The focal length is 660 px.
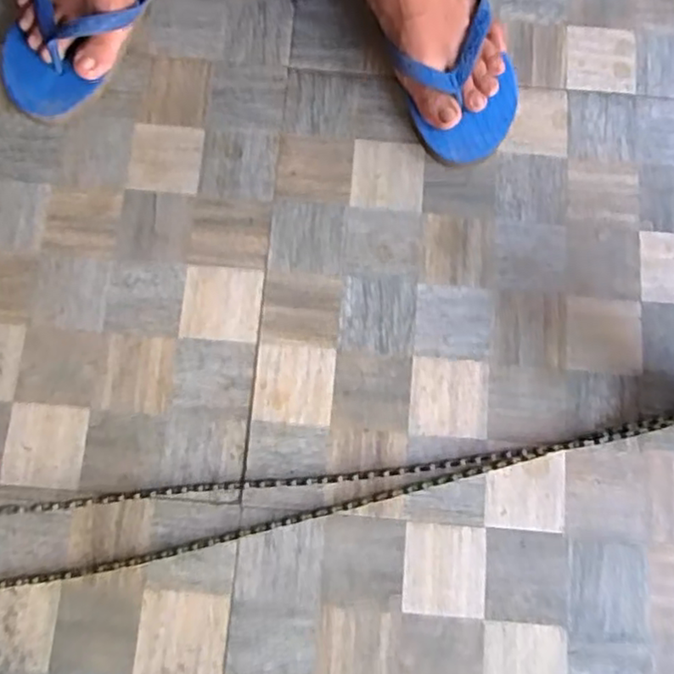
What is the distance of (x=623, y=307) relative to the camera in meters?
0.577

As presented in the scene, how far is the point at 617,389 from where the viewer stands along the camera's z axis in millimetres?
562

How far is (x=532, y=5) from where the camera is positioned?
62.0 centimetres

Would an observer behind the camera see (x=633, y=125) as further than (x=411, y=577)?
Yes

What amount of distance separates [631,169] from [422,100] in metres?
0.204

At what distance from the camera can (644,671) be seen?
530mm

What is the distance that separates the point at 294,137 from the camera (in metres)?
0.598

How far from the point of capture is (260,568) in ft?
1.769

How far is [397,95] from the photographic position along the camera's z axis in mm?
602

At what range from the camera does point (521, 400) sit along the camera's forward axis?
0.560 meters

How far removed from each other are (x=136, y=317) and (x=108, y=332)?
0.027 metres

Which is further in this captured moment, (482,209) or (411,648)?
(482,209)

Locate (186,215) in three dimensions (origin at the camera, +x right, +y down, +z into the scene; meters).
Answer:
(-0.136, -0.111, 0.583)

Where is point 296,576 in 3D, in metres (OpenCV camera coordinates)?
(-0.033, 0.189, 0.539)

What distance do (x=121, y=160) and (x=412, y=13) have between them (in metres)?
0.290

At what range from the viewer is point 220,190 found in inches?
23.12

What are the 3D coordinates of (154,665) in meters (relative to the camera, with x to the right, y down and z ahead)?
(-0.142, 0.253, 0.527)

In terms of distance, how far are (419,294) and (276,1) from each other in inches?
12.56

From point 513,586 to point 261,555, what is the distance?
202mm

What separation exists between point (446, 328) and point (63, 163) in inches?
14.83
